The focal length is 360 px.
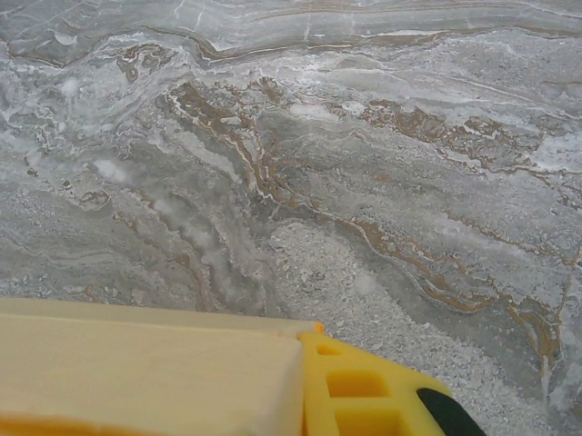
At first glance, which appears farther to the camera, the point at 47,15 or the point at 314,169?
the point at 47,15

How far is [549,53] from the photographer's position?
27.2cm

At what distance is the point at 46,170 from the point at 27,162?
2.1 centimetres

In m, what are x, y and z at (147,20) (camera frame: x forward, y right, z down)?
(0.343, -0.141, -0.193)

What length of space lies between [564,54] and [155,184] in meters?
0.322

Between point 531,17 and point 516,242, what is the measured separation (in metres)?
0.208

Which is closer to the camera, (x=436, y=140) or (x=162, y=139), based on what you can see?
(x=436, y=140)

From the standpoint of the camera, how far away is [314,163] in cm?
24.8

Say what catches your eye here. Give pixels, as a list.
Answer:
- card panel (145, 372)

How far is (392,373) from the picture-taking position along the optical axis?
2.78 inches

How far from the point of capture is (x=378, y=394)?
0.241 ft

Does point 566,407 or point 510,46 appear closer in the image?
point 566,407

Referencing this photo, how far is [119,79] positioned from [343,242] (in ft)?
0.802

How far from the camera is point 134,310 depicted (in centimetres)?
20.9

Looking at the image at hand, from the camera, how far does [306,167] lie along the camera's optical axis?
9.73 inches

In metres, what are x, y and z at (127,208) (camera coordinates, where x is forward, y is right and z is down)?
(0.247, -0.115, -0.007)

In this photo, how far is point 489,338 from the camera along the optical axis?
18.7cm

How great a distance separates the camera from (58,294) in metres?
0.223
